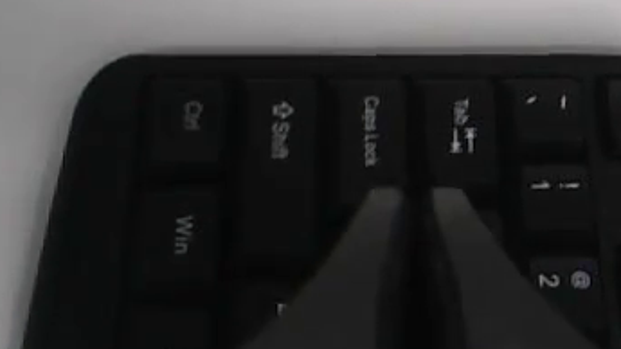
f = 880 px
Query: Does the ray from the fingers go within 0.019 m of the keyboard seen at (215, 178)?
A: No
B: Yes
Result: A
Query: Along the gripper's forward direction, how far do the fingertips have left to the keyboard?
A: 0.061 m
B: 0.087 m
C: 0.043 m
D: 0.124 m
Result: A
